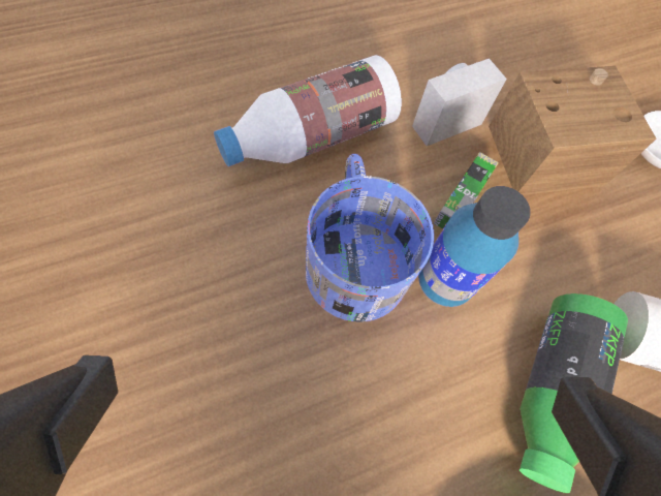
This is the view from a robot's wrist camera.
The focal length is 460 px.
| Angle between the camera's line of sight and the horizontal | 64° |
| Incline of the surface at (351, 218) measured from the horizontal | 89° |
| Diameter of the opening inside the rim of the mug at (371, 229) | 8.1 cm |
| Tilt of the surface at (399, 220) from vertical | 1° |
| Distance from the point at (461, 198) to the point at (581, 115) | 11.5 cm |
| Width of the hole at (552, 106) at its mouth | 1.1 cm |
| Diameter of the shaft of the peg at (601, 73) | 1.1 cm |
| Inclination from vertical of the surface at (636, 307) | 0° |
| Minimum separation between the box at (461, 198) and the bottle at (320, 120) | 7.7 cm |
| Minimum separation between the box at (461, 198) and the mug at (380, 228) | 4.0 cm |
